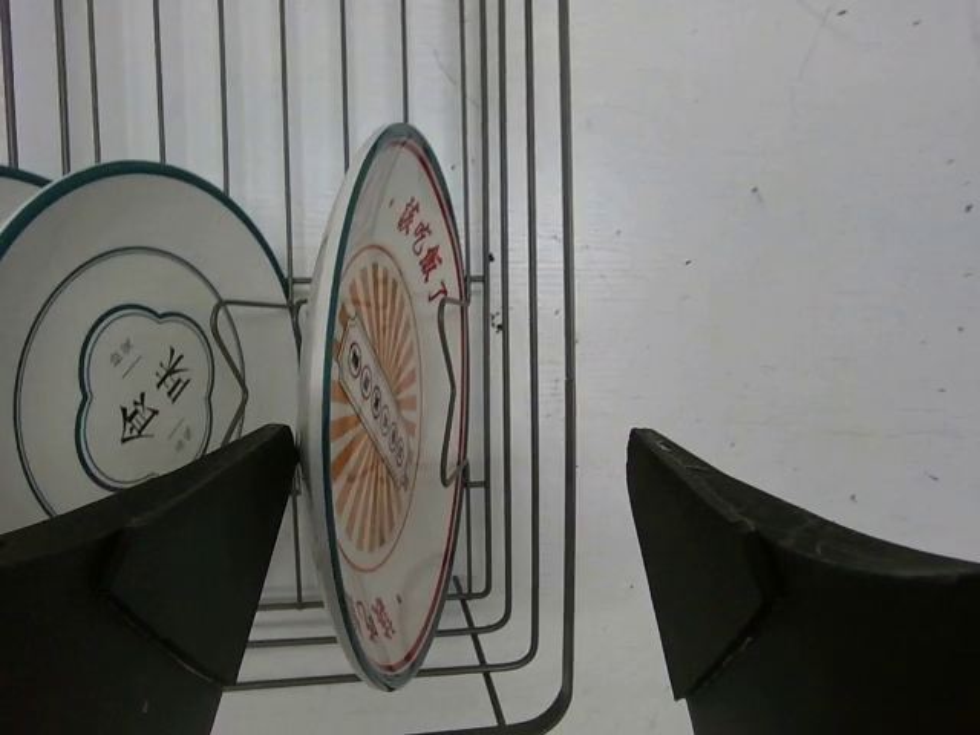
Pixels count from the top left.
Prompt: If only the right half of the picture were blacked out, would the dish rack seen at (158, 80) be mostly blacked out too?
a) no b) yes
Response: a)

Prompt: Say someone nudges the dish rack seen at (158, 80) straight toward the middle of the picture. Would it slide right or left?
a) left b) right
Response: b)

